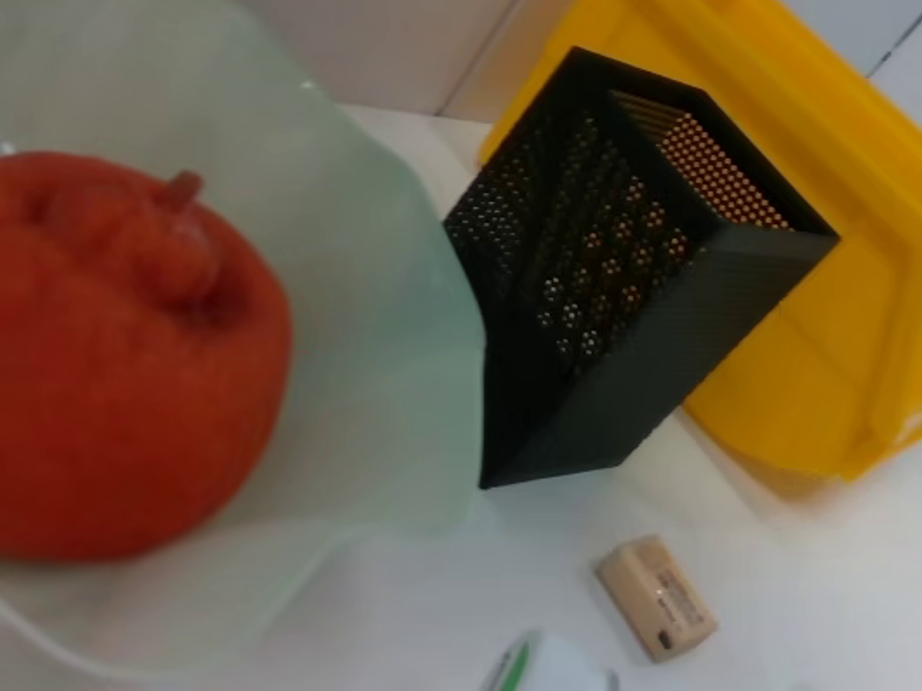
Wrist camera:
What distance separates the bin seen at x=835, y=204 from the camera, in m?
Approx. 0.366m
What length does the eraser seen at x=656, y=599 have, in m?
Approx. 0.034m
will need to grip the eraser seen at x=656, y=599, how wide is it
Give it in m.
Approx. 0.023m
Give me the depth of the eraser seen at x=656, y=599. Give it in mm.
Approx. 298mm
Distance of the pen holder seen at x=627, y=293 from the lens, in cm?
Approx. 27.8cm
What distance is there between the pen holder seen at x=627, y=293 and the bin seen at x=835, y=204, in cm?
Approx. 12.2cm
